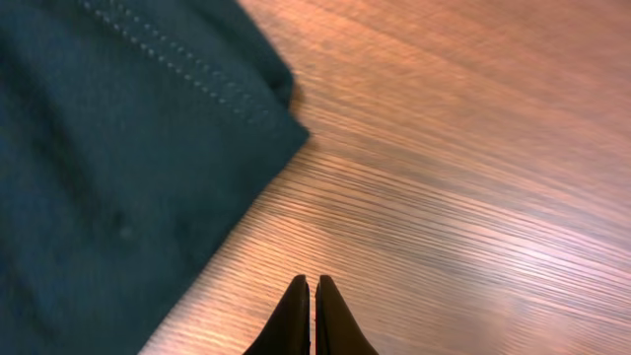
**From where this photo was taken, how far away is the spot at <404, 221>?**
168 millimetres

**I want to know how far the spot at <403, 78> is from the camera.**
167 millimetres

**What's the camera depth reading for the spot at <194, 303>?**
149 millimetres

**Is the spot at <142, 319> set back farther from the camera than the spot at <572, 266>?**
no

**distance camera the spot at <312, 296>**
159 millimetres

